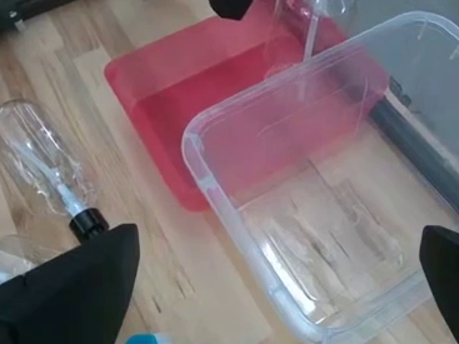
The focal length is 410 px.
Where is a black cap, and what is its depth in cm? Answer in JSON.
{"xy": [88, 224], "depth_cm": 36.4}
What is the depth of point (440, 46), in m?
0.378
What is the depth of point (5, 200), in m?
0.440
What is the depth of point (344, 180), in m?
0.450
